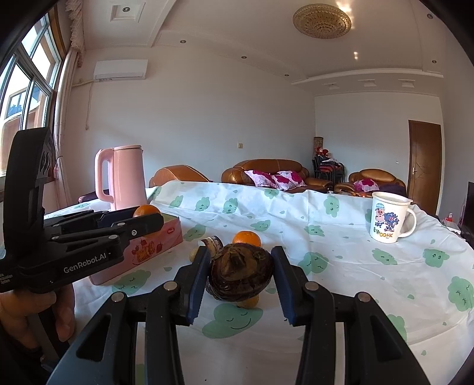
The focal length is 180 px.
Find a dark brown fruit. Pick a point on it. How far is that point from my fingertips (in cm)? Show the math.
Where the fingertips would meet: pixel (240, 254), depth ~ 12.9 cm
Dark brown fruit: pixel (239, 273), depth ~ 9.7 cm
Ahead = object depth - fingertip depth = 9.7 - 12.9 = -3.2 cm
Right of the fingertips ~ -0.1 cm
Down from the fingertips ~ 0.3 cm
Distance = sqrt(ahead**2 + right**2 + down**2) = sqrt((-3.2)**2 + (-0.1)**2 + 0.3**2) = 3.2 cm
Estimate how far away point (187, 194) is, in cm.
58.6
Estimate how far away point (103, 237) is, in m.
0.10
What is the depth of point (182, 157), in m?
2.57
